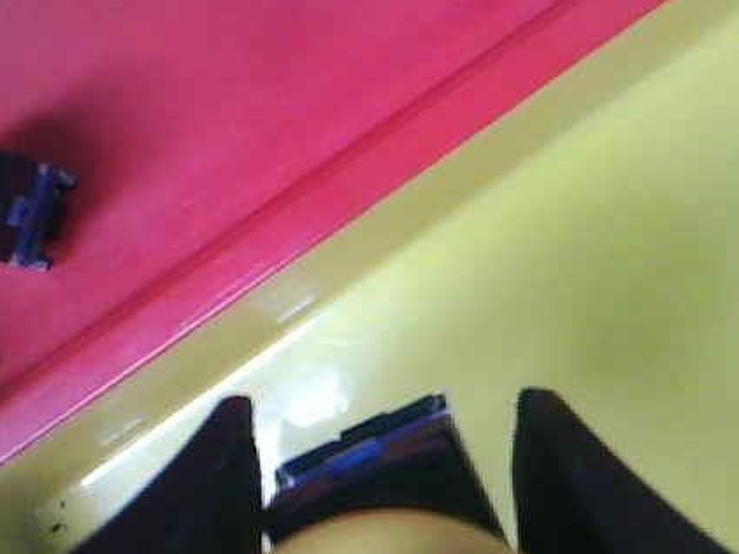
Can you tell if the spot at pixel (360, 170) is closer to the camera than the spot at pixel (139, 109)? Yes or no? Answer: yes
If you measured straight from the spot at pixel (44, 35) to the spot at pixel (250, 218) with a ruler, what would you get in centimeters? Answer: 9.5cm
Quick one: depth of the spot at pixel (399, 521) in centimeters? Answer: 8.8cm
What's the range from the camera to the spot at pixel (44, 35) in centimeters? Answer: 28.3cm
